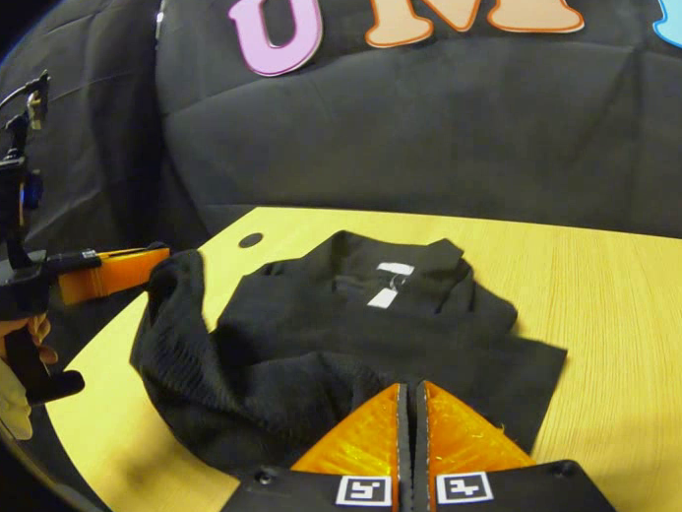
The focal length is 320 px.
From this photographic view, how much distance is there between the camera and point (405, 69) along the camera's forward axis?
1.492 ft

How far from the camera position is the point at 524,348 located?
224 mm

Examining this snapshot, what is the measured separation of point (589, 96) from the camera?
1.044 ft

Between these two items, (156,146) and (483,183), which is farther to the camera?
(156,146)

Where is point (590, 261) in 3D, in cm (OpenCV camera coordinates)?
(29.9, 0.1, 30.7)

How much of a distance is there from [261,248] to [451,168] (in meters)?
0.362

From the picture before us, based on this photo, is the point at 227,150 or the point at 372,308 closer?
the point at 372,308

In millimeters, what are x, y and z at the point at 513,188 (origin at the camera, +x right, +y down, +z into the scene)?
(283, -135, 479)

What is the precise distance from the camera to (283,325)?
0.321 metres

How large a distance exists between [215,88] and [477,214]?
73.0 centimetres

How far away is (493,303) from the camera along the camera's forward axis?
0.926 feet

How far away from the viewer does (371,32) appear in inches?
17.16

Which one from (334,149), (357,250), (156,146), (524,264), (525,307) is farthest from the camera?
(156,146)

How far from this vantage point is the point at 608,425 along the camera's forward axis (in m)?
0.143

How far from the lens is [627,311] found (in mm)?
224

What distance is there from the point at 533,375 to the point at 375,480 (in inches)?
8.00

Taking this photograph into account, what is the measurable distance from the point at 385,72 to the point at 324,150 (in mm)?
223

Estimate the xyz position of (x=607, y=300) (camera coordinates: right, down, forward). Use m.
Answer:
(0.271, 0.048, 0.247)

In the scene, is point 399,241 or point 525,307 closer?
point 525,307

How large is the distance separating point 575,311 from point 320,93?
1.956ft

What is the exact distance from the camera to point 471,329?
0.259 metres

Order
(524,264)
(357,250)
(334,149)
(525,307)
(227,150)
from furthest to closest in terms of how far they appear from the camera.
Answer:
(227,150), (334,149), (357,250), (524,264), (525,307)

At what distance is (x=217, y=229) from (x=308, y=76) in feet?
2.167
